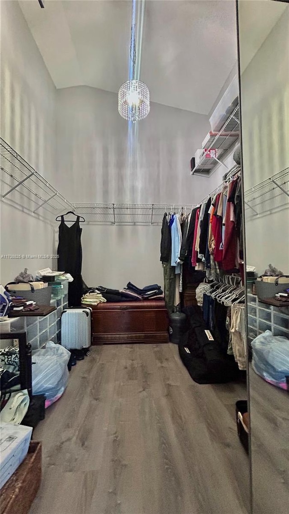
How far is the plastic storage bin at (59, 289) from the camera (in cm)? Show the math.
Edges: (58, 280), (58, 299)
Real span ≈ 22.3 cm
Span in pixels = 299 − 280 = 19 px
Focal length ≈ 240 px
Depth = focal length × real span / span in pixels = 240 × 22.3 / 19 = 281.7 cm
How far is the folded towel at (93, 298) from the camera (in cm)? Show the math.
Edges: (81, 299), (106, 300)
Real span ≈ 34.0 cm
Span in pixels = √((106 − 81)² + (300 − 299)²) = 25 px
Depth = focal length × real span / span in pixels = 240 × 34.0 / 25 = 326.4 cm
